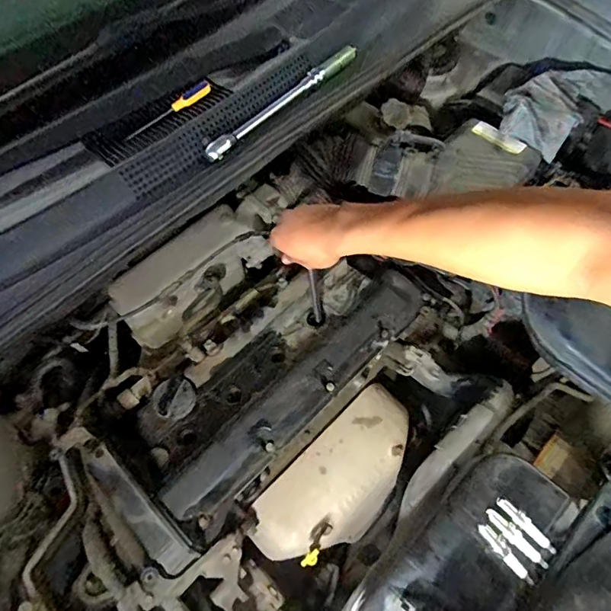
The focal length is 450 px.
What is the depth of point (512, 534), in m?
0.47
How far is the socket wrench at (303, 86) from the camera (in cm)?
66.7
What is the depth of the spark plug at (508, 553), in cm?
47.5
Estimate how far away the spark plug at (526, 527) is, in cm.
49.1
